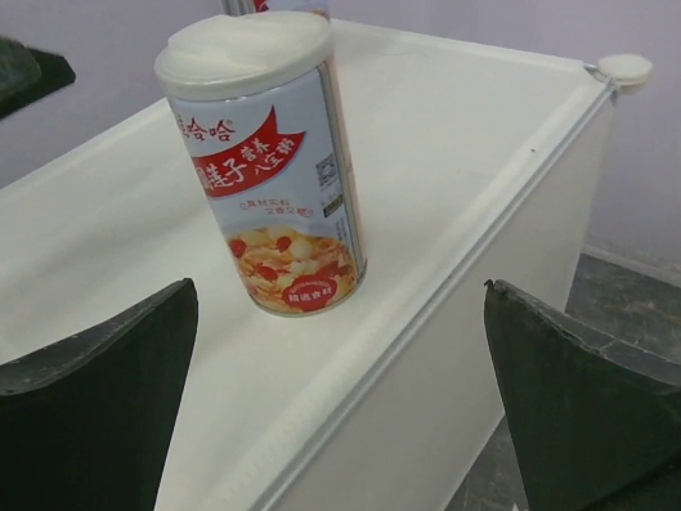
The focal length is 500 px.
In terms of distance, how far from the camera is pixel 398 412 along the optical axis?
0.816 feet

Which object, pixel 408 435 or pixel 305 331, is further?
pixel 408 435

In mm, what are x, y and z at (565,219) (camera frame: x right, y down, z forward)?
(169, -27, 373)

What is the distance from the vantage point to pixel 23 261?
0.292 meters

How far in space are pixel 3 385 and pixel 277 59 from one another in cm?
12.6

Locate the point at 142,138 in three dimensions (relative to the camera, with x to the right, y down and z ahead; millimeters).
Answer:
(-150, -89, 376)

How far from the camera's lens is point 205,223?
0.299 metres

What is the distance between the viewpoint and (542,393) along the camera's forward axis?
10.6 cm

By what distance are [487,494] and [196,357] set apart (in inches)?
13.63

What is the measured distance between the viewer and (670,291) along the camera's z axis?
1.893 ft

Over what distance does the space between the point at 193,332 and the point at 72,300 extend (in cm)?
15.3

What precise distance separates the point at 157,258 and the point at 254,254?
0.092 metres

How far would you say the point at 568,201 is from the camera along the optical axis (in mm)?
356

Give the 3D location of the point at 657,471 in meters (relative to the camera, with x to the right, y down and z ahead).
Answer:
(0.043, 0.029, 0.068)

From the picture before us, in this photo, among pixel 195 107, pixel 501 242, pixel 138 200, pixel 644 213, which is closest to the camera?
pixel 195 107

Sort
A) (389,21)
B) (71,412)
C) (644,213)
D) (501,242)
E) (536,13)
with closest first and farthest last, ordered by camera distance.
1. (71,412)
2. (501,242)
3. (536,13)
4. (644,213)
5. (389,21)

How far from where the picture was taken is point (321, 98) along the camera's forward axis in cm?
17.9

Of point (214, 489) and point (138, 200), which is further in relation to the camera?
point (138, 200)

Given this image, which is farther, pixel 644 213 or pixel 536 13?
pixel 644 213

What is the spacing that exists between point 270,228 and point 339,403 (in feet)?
0.246

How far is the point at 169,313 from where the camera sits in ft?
0.413

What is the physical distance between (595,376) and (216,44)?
0.160 meters

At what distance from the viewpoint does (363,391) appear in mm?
207
